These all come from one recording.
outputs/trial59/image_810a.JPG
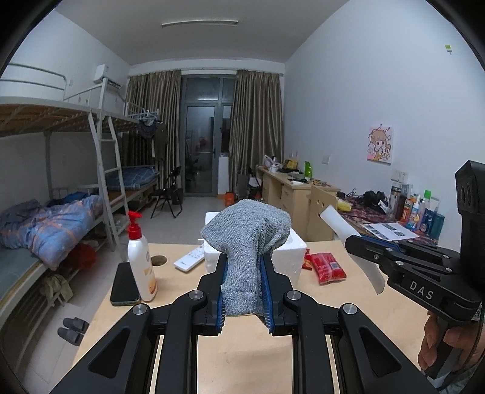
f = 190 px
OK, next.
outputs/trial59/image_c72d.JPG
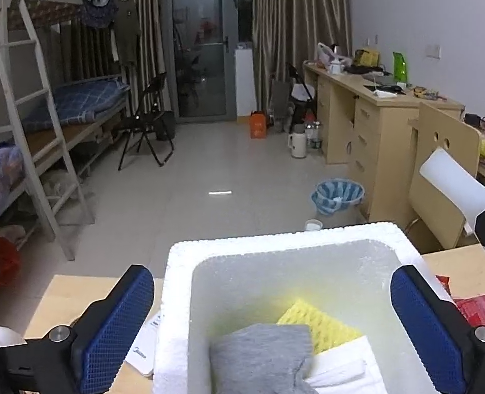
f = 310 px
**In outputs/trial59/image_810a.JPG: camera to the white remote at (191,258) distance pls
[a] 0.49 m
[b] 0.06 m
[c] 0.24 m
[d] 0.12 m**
[a] 0.49 m

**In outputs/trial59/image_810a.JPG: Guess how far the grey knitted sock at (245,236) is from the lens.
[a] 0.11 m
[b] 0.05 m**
[a] 0.11 m

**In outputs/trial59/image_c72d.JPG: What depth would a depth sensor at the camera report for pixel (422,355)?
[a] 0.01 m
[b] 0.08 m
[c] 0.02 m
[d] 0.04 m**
[b] 0.08 m

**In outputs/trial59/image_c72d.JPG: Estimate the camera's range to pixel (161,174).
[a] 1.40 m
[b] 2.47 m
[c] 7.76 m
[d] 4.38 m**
[b] 2.47 m

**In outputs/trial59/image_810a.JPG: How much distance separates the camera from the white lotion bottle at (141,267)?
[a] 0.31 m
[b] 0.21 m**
[a] 0.31 m

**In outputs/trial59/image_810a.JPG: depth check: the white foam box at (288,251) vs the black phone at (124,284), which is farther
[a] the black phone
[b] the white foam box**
[a] the black phone

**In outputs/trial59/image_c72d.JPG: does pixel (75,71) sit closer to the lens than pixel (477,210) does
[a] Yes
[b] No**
[b] No

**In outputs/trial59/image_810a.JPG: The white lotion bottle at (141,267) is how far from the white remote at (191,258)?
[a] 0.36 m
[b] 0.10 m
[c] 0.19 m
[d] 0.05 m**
[c] 0.19 m

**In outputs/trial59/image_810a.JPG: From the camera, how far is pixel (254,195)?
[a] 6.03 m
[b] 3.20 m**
[b] 3.20 m

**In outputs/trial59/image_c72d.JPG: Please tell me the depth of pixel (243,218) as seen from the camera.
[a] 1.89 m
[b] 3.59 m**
[a] 1.89 m

